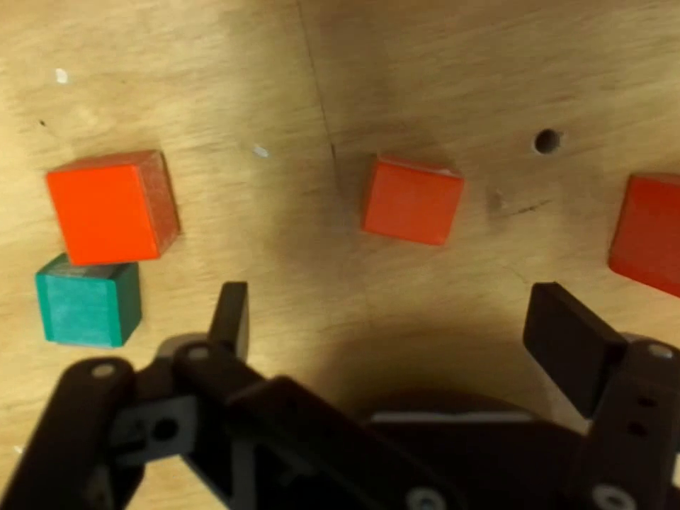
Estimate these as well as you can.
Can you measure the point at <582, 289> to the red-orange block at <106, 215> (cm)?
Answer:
19.4
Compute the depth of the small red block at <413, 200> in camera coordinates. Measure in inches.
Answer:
7.7
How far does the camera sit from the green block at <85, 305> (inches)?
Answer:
8.1
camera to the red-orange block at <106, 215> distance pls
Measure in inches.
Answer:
7.4
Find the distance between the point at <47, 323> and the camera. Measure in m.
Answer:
0.209
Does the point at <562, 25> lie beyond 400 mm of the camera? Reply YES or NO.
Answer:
NO.
